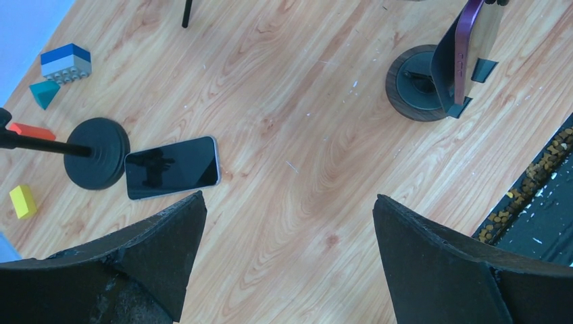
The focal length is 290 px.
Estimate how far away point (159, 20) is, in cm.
45.6
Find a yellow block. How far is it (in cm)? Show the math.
Location: (20, 194)
Edge pixels: (17, 185), (29, 217)
Size in the image = sqrt((29 - 17)^2 + (217 - 185)^2) = 34 px
True size: about 5.6 cm
Distance = focal length * true size / size in the image = 290 * 5.6 / 34 = 47.8 cm
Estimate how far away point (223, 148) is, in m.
0.405
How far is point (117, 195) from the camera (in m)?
0.438
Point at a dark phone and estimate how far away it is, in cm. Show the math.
Location: (173, 168)
Edge pixels: (167, 145), (176, 192)
Size in the image = sqrt((176 - 167)^2 + (192 - 145)^2) = 48 px
True size: about 6.9 cm
Distance = focal length * true size / size in the image = 290 * 6.9 / 48 = 41.7 cm
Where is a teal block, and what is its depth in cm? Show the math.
Location: (44, 90)
Edge pixels: (35, 100), (49, 81)
Size in the image = sqrt((49 - 35)^2 + (100 - 81)^2) = 24 px
True size: about 3.9 cm
Distance = focal length * true size / size in the image = 290 * 3.9 / 24 = 47.1 cm
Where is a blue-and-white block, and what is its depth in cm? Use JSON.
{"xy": [66, 62], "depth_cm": 45.0}
